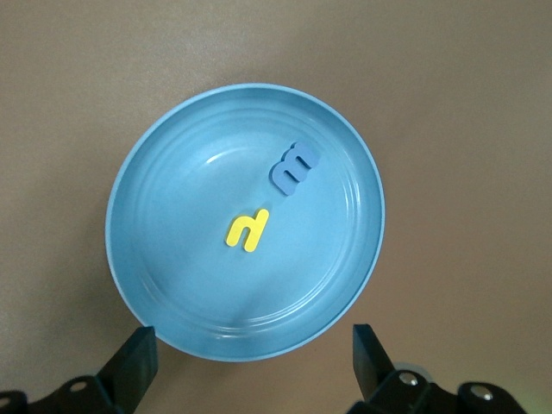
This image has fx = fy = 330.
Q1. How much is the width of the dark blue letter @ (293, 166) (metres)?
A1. About 0.023 metres

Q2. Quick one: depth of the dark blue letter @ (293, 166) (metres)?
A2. About 0.243 metres

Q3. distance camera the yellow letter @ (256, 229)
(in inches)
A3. About 9.5 inches

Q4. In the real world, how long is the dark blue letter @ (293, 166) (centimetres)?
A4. About 3.7 centimetres

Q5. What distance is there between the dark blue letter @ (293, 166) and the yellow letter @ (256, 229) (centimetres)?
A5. About 5.4 centimetres

